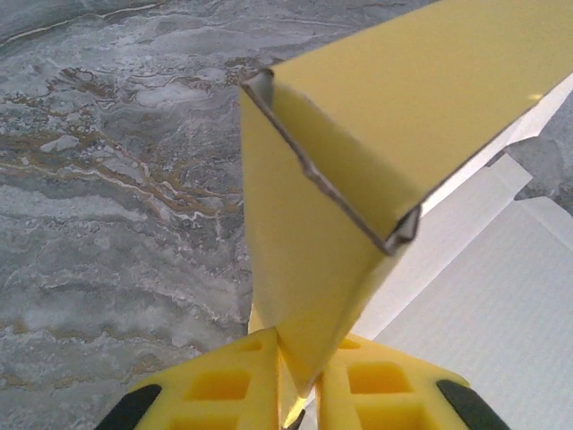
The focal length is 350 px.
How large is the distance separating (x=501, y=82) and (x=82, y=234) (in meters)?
0.164

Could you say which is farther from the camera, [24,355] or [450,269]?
[450,269]

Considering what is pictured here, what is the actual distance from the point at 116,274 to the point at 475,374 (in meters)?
0.177

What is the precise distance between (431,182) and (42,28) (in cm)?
24.7

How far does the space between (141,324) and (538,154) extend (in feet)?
0.941

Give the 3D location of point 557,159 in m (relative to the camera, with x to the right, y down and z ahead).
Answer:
(0.201, -0.042, 0.262)

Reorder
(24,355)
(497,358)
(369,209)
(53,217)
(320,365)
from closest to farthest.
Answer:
1. (369,209)
2. (320,365)
3. (24,355)
4. (53,217)
5. (497,358)

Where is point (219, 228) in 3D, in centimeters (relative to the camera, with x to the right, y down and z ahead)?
(-3.5, 0.7, 17.3)

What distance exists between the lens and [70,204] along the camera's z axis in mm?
160

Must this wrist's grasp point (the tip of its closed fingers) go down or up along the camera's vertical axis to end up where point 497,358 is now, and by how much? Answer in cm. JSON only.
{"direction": "down", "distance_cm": 3.9}

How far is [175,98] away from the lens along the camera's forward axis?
201mm

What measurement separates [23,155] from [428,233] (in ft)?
0.701

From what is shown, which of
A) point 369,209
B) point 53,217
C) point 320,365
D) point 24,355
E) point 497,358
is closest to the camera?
point 369,209

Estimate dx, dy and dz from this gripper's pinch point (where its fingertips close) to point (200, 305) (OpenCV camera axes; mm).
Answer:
(-41, 5, 61)

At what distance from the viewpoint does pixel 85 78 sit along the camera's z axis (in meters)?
0.192

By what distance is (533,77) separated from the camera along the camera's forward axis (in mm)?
62

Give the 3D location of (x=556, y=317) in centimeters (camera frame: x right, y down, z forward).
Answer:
(15.1, 5.8, 19.8)

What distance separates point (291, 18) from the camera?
259 mm

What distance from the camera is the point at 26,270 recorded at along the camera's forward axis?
144mm

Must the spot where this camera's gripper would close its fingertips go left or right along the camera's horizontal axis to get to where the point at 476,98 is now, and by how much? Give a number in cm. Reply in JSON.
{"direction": "right", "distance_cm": 2.9}

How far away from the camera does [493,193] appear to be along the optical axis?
231mm

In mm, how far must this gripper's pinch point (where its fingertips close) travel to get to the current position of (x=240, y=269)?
78

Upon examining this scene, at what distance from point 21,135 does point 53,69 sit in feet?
0.152

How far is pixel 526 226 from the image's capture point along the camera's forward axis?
0.224 meters

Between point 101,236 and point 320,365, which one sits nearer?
point 320,365

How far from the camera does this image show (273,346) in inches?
3.07
